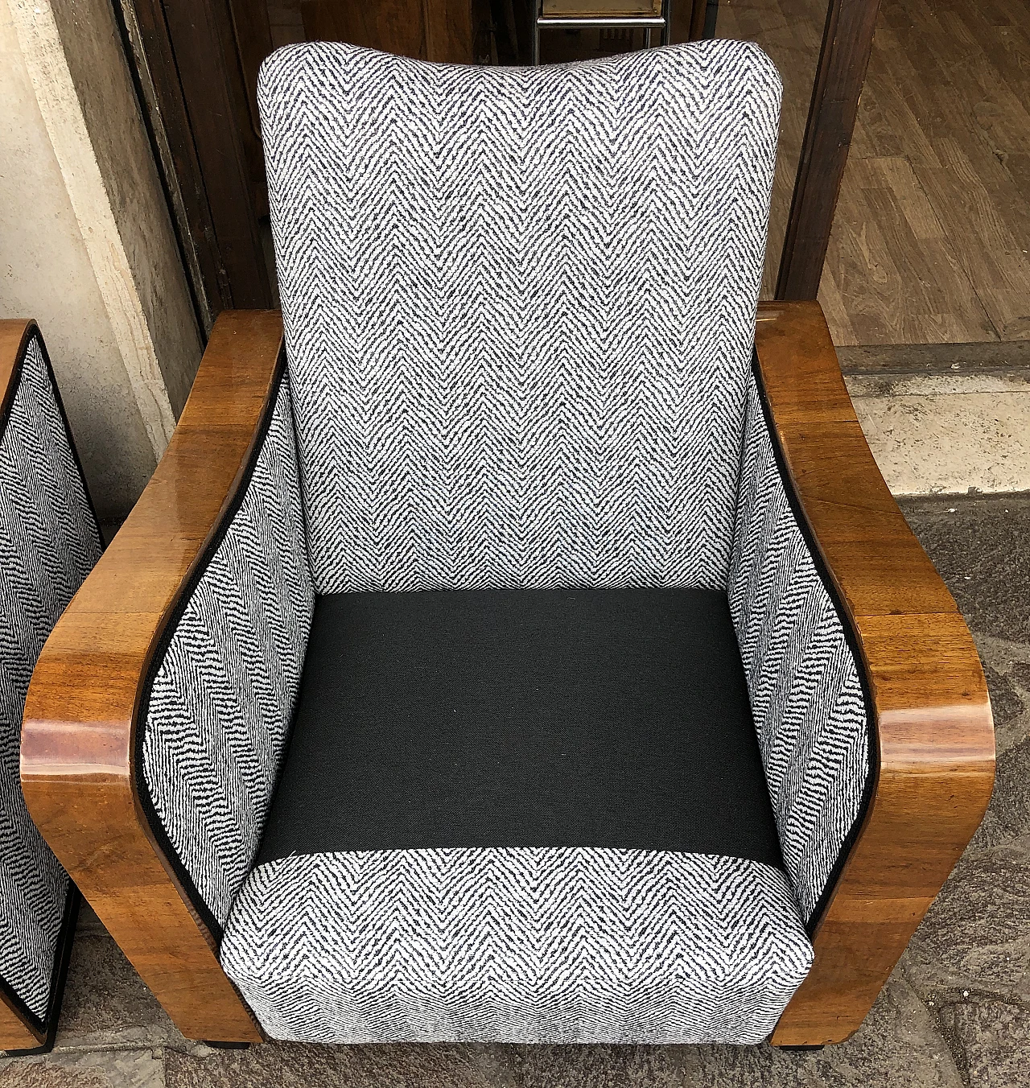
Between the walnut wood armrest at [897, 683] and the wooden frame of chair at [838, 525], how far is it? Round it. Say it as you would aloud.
Nineteen centimetres
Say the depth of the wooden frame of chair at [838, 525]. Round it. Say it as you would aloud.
One hundred forty-two centimetres
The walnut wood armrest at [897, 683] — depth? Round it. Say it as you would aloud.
One hundred twenty-eight centimetres
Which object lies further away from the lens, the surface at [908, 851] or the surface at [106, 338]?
The surface at [106, 338]
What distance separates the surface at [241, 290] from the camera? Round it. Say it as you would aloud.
Two hundred centimetres
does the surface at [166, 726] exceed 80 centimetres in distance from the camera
Yes
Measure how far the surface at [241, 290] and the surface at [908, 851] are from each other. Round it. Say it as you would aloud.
One hundred thirteen centimetres
